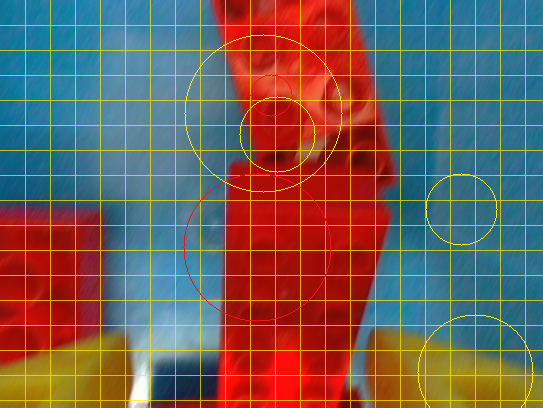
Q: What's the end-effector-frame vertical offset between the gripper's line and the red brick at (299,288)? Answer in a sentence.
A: In the gripper's frame, the red brick at (299,288) sits relative to its pointing line, up or down, at 15 millimetres up.
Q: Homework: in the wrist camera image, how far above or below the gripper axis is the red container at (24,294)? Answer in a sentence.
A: In the eye-in-hand camera, the up/down gap between the gripper's aim and the red container at (24,294) is 4 millimetres up.
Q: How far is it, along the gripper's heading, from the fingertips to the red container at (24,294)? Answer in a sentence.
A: The gripper's remaining advance to be level with the red container at (24,294) is 14 millimetres.
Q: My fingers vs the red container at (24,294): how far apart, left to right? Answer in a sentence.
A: Centering the tool tip on the red container at (24,294) calls for a sideways translation of 55 millimetres to the left.
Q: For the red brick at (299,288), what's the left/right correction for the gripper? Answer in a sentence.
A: The arm's lateral step to align the jaws with the red brick at (299,288) is 10 millimetres to the right.
